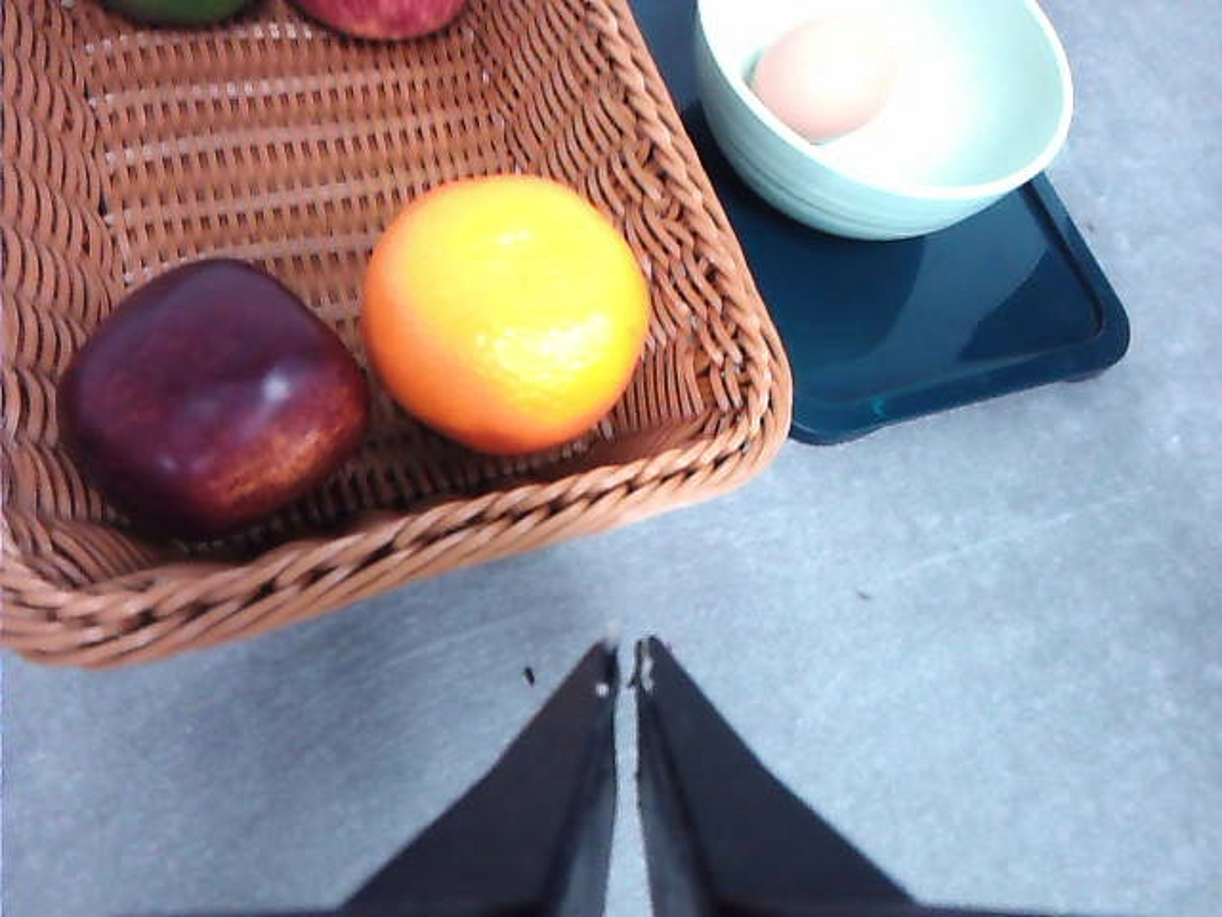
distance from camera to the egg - 13.1 inches.
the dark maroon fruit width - 2.4 inches.
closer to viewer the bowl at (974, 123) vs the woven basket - The woven basket.
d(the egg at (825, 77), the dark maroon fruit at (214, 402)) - 10.0 inches.
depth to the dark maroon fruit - 7.5 inches.
